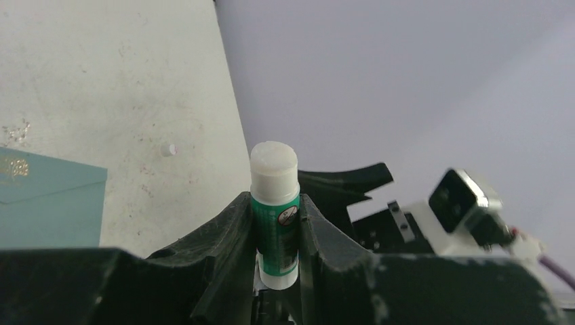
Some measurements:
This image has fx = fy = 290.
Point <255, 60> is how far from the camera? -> 80.7 cm
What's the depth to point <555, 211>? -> 70.8 cm
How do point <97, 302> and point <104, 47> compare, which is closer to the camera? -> point <97, 302>
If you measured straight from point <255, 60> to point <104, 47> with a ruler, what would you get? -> 42.9 cm
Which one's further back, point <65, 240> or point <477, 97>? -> point <477, 97>
